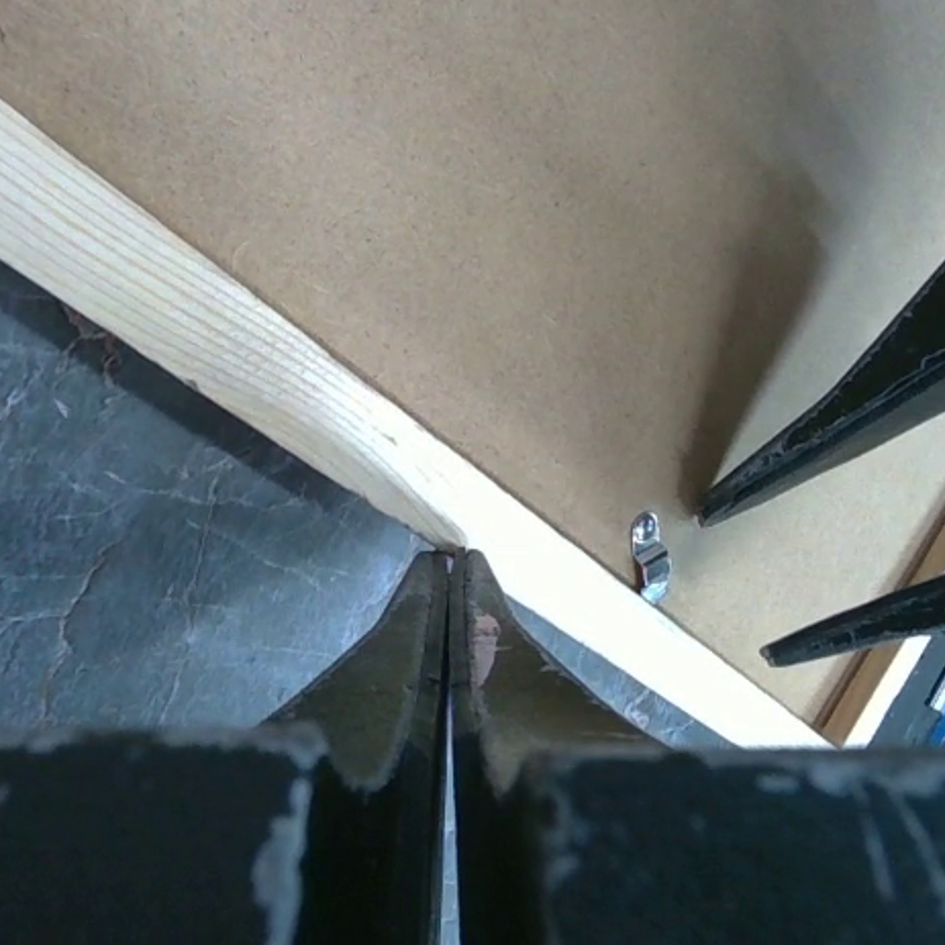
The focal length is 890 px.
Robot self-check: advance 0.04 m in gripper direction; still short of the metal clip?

No

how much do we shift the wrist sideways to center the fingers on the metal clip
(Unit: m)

0.042 m to the right to line up with the metal clip.

